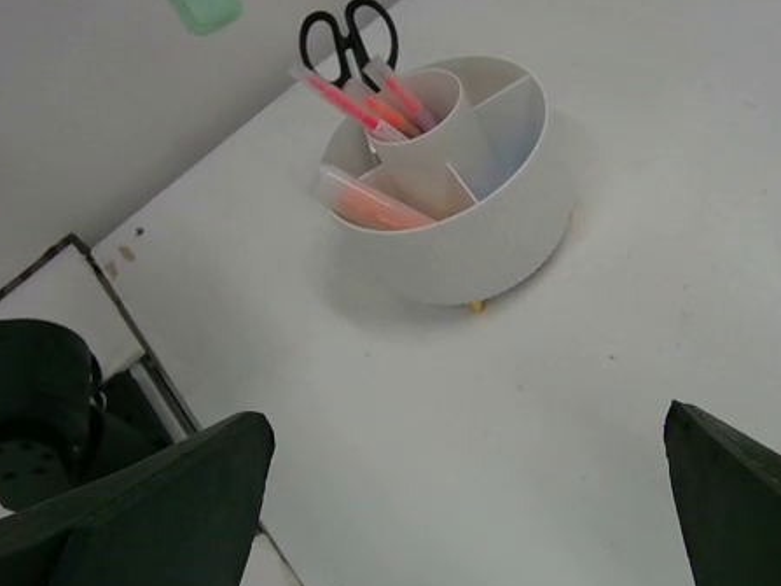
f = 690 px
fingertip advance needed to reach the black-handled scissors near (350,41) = 349 mm
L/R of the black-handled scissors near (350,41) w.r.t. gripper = Left
